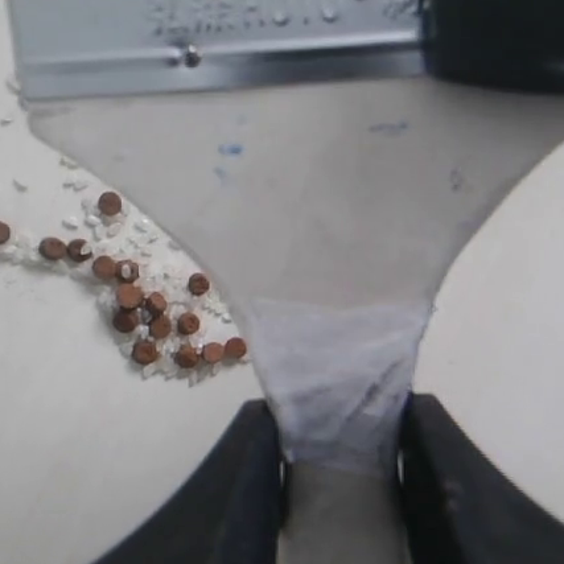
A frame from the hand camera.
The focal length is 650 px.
Along the gripper's own axes, the handle seen at (342, 543) is offset from the fingertips by 0.0 cm to the right, 0.5 cm down and 1.9 cm back.
